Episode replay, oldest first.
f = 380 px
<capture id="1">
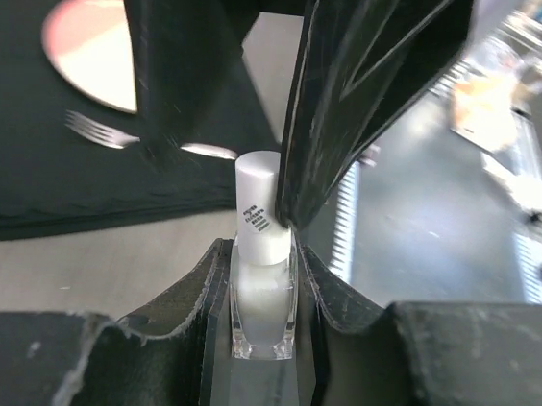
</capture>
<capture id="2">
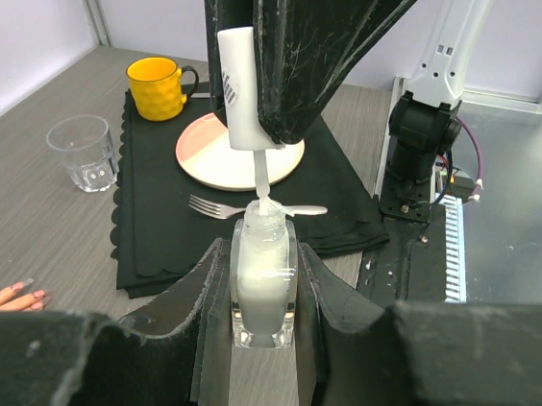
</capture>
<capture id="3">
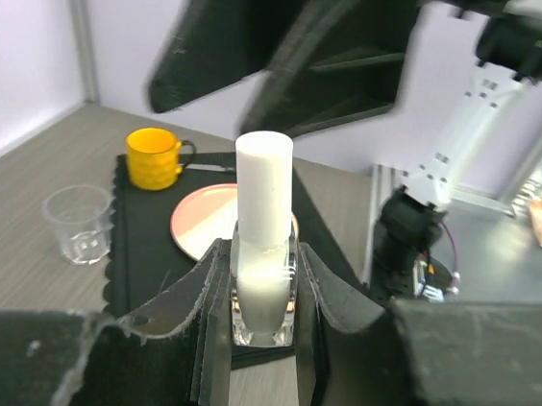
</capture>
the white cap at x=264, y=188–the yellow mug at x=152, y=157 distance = 574mm.
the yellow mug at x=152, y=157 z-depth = 634mm.
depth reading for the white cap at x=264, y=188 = 100mm.
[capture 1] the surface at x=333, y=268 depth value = 483mm.
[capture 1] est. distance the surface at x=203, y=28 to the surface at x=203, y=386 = 91mm.
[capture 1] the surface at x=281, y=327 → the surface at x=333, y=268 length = 380mm.
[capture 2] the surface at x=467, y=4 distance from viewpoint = 389mm.
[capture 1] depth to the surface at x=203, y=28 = 105mm.
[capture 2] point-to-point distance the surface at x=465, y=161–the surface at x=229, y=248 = 602mm.
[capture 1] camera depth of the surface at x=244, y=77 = 566mm.
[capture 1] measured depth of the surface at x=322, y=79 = 78mm.
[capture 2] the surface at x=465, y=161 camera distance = 624mm.
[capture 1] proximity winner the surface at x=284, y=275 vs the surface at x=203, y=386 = The surface at x=203, y=386.
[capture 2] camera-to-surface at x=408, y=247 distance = 499mm.
